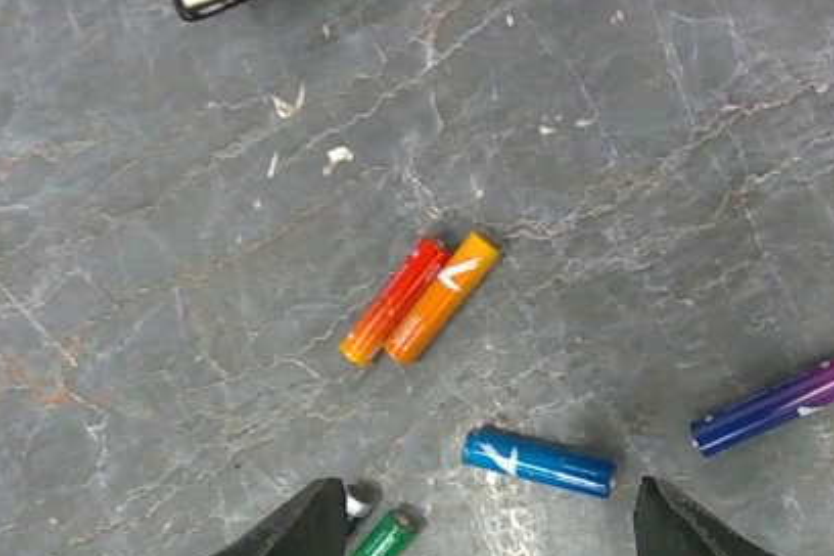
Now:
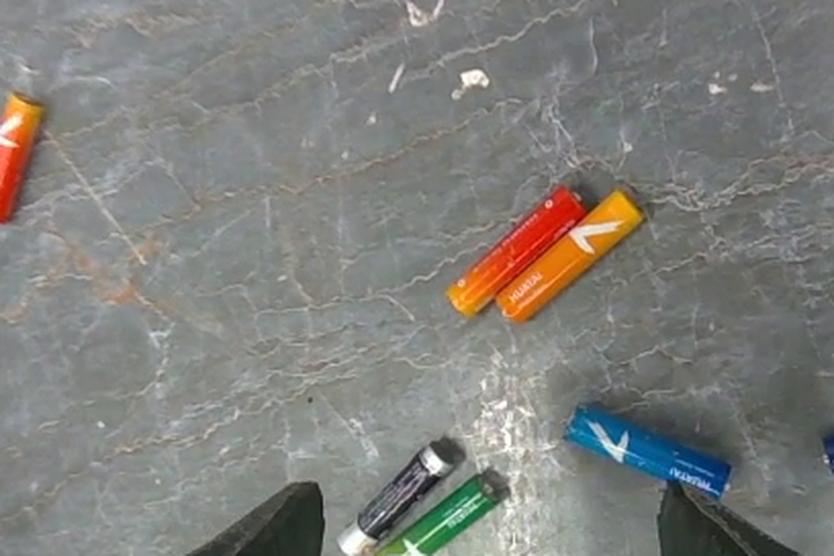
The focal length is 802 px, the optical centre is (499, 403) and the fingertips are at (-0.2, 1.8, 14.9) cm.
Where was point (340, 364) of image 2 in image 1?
[259, 429]
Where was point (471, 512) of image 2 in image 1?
[391, 545]
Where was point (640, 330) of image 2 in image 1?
[517, 353]
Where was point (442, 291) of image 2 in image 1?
[337, 346]
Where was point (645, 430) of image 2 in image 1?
[533, 443]
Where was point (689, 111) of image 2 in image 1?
[526, 153]
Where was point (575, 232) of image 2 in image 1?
[442, 274]
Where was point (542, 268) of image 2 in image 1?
[419, 312]
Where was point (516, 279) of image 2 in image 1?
[398, 325]
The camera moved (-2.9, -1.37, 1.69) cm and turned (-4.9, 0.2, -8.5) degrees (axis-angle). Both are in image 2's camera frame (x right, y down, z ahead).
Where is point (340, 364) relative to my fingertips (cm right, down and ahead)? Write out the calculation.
Match in image 1: (259, 429)
Lens distortion: small
Corrected for the turn = (259, 429) rotated by (4.9, -0.2, 8.5) degrees = (259, 324)
Disparity in x = 259 - 340 = -81 px
Pixels from centre = 259 - 499 = -240 px
Depth = (focal length * move right - pixels from centre * move ahead) / disparity = (802 * (-2.9) - (-240) * 1.69) / (-81) = (-2325.8 - (-405.6)) / (-81) = -1920.2 / (-81) = 23.7 cm
Right of the camera = (x - centre x) * depth / focal length = (340 - 499) * 23.7 / 802 = -4.7 cm
Down from the camera = (y - centre y) * depth / focal length = (364 - 403) * 23.7 / 802 = -1.2 cm
Offset = (right, down, depth) - fingertips = (-4.7, -1.2, 23.7) - (-0.2, 1.8, 14.9) = (-4.5, -3.0, 8.8) cm
Would the fingertips close on that exact spot? no
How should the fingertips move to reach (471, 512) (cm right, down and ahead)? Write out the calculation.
Match in image 1: (391, 545)
Lens distortion: small
Corrected for the turn = (391, 545) rotated by (4.9, -0.2, 8.5) degrees = (375, 458)
Disparity in x = 375 - 471 = -96 px
Pixels from centre = 375 - 499 = -124 px
Depth = (focal length * move right - pixels from centre * move ahead) / disparity = (802 * (-2.9) - (-124) * 1.69) / (-96) = (-2325.8 - (-209.56)) / (-96) = -2116.24 / (-96) = 22.0 cm
Right of the camera = (x - centre x) * depth / focal length = (471 - 499) * 22.0 / 802 = -0.8 cm
Down from the camera = (y - centre y) * depth / focal length = (512 - 403) * 22.0 / 802 = 3.0 cm
Offset = (right, down, depth) - fingertips = (-0.8, 3.0, 22.0) - (-0.2, 1.8, 14.9) = (-0.6, 1.2, 7.1) cm
Would the fingertips close on that exact spot? no
